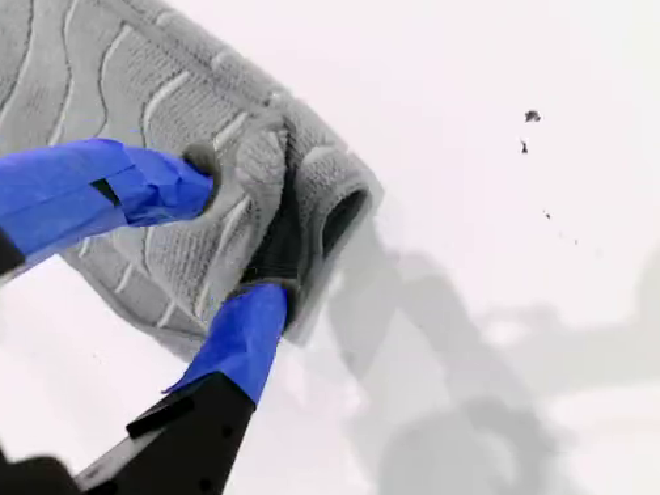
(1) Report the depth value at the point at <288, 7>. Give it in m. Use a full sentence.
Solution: The estimated depth of the point at <288, 7> from the camera is 0.179 m.
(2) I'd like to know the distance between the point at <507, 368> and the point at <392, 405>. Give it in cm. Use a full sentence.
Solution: The actual distance between the point at <507, 368> and the point at <392, 405> is close to 4.1 cm.
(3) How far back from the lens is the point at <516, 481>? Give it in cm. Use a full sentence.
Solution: From the viewpoint of this photo, the point at <516, 481> is 18.0 cm away.
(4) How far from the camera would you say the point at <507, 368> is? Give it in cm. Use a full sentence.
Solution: Looking through the camera, the point at <507, 368> is about 17.5 cm away.
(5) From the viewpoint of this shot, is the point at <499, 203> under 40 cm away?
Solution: Yes
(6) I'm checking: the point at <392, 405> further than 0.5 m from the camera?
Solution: No
